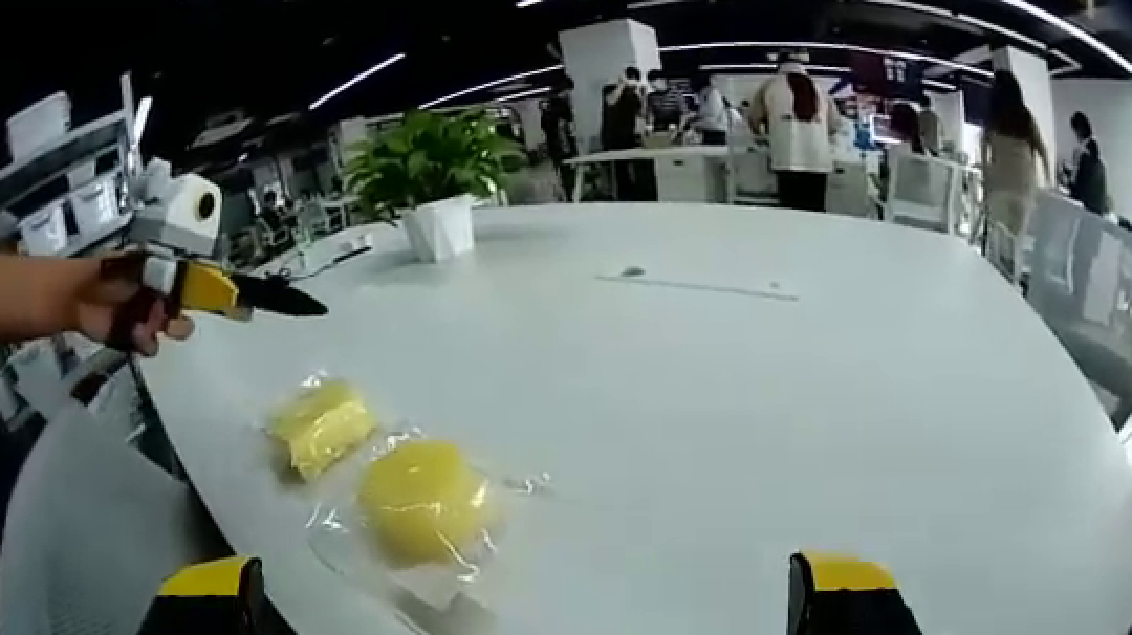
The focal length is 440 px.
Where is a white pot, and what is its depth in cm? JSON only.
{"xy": [437, 229], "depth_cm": 85.6}
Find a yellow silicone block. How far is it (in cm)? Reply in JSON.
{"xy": [428, 508], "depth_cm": 24.0}
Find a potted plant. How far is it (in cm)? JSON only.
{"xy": [420, 177], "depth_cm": 77.9}
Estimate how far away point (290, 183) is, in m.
5.323
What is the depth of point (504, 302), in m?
0.616
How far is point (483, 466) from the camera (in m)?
0.324
